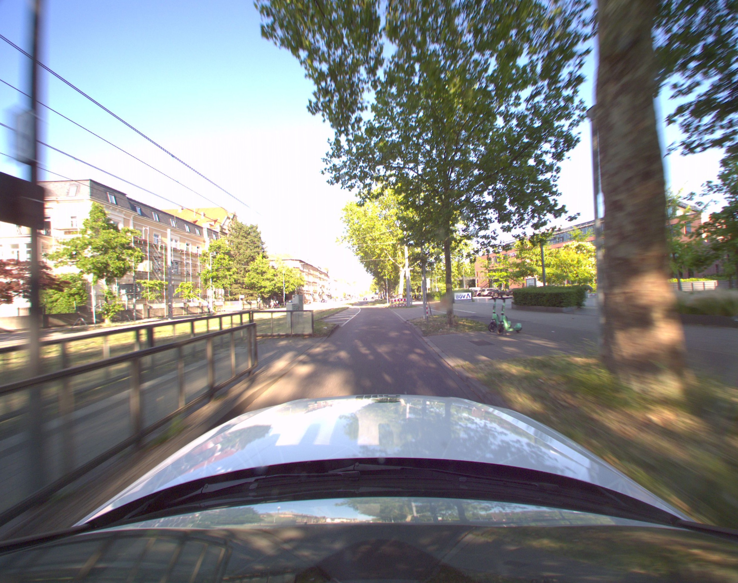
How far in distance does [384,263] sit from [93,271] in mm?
33253

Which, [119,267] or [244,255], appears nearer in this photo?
[119,267]

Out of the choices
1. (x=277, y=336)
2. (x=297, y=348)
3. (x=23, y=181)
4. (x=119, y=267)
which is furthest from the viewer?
(x=119, y=267)

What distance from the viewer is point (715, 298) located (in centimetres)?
780

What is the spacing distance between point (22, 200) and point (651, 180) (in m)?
5.74

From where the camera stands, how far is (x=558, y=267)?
35.1 metres

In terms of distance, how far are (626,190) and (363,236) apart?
113 ft

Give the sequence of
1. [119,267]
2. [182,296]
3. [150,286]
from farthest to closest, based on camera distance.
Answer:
[182,296] → [150,286] → [119,267]

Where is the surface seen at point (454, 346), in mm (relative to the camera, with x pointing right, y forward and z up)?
(2143, 7389, -1491)

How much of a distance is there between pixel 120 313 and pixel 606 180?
40.6m

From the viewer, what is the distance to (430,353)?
22.3 ft

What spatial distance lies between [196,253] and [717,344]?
6595 cm

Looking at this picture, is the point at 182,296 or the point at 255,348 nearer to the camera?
the point at 255,348

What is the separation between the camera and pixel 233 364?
4610 mm

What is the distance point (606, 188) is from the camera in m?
3.19

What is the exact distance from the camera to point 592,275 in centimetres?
3496

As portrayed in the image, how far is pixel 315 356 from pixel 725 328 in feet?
34.8

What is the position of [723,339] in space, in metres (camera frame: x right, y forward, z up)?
(7.64, 6.05, -1.07)

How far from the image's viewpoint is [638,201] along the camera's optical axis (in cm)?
301

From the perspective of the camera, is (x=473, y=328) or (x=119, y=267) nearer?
(x=473, y=328)

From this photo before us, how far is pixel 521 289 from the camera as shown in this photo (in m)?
18.3

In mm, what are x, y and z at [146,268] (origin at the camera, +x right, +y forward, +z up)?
(-34491, 41893, 3148)

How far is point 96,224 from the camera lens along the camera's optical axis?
23018mm
